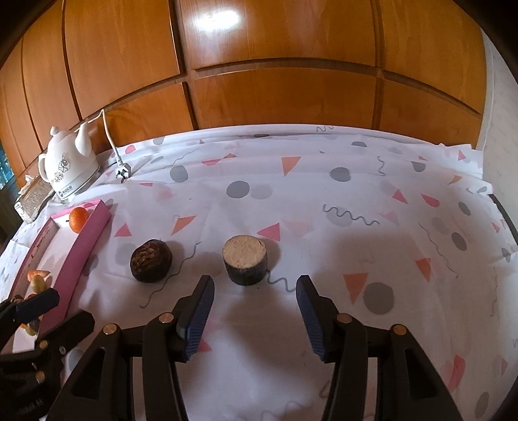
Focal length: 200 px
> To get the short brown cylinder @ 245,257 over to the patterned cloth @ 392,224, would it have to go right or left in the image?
Right.
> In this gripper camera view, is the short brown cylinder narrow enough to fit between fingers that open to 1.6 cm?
No.
